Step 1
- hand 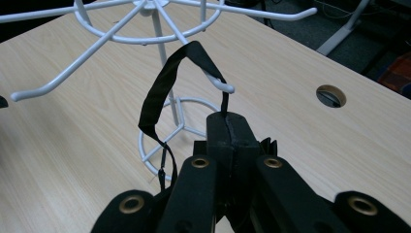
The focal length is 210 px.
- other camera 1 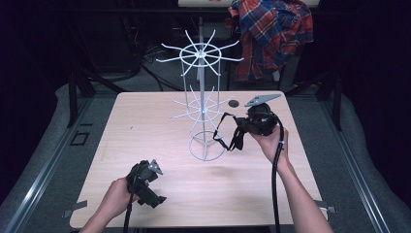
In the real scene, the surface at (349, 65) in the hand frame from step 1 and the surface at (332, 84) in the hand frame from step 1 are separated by 114 cm, point to point.
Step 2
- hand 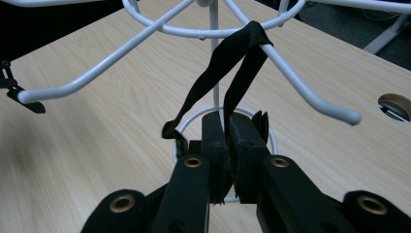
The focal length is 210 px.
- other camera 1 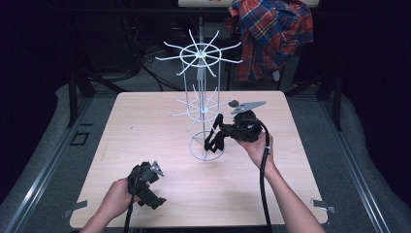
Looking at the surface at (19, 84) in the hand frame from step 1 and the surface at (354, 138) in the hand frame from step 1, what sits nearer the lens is the surface at (354, 138) in the hand frame from step 1.
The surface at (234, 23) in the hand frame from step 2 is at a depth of 43 cm.
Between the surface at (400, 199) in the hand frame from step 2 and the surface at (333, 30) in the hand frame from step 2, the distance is 145 cm.
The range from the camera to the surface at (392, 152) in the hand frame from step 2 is 26 cm.
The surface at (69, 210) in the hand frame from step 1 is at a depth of 26 cm.
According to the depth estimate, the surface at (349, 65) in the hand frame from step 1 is 127 cm from the camera.
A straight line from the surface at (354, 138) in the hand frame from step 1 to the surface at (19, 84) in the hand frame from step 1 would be 56 cm long.
